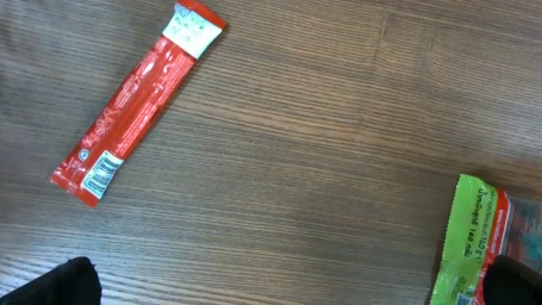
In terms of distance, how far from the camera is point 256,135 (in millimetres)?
271

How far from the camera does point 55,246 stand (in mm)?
274

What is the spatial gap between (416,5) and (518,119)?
0.12 meters

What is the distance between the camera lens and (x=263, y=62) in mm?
264

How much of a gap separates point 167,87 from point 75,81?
0.06 metres

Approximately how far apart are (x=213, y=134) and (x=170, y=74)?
0.159ft

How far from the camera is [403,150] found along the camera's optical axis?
27.8 cm

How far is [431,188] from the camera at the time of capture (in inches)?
11.13

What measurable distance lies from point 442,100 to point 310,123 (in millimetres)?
99

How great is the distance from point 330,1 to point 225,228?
174 mm

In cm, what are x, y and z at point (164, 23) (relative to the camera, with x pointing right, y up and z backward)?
(-7.0, 8.6, -25.7)

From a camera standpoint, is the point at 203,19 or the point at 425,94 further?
the point at 425,94

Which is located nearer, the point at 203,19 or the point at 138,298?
the point at 203,19

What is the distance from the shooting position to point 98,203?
0.27 meters

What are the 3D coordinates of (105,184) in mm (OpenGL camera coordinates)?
(-110, -21, -265)

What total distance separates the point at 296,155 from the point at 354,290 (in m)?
0.11

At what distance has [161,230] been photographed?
0.28 meters

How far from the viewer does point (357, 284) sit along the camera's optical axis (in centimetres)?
29.0

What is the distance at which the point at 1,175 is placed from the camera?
26.6 cm

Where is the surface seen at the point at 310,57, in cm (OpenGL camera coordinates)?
(2.7, 6.6, -26.5)
